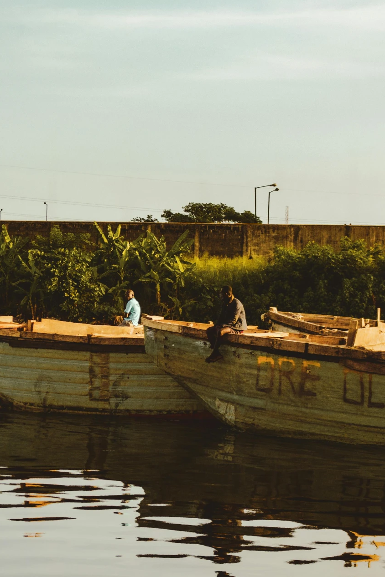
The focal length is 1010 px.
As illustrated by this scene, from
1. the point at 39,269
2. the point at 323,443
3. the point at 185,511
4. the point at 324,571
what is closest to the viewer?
the point at 324,571

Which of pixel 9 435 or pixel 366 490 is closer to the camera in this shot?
pixel 366 490

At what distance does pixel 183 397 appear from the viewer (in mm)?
14715

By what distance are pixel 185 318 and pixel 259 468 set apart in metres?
14.3

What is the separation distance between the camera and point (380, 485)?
9.95 metres

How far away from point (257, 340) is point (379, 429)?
5.89 ft

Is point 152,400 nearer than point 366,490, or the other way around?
point 366,490

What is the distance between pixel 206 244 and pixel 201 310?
3329 mm

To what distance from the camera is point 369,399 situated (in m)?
11.9

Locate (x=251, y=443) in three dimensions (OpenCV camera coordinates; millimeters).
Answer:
(745, 1958, 12768)

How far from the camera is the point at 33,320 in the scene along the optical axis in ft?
50.5

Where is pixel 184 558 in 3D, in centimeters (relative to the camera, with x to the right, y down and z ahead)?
(-5, 181, 669)

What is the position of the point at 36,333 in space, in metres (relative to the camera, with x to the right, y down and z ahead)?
(-2.21, 0.64, 14.15)

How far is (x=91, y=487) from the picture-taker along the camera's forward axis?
376 inches

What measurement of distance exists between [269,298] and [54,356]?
11592mm

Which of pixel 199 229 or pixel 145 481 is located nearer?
pixel 145 481

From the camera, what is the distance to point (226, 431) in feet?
46.6

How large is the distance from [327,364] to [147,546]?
17.9 feet

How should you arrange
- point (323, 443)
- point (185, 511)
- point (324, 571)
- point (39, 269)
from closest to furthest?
1. point (324, 571)
2. point (185, 511)
3. point (323, 443)
4. point (39, 269)

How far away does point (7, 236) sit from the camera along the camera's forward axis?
26.7 metres

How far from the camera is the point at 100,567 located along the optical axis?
6370 mm

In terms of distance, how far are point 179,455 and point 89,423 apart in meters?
2.79

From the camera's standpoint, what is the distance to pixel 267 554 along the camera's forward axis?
6876 mm
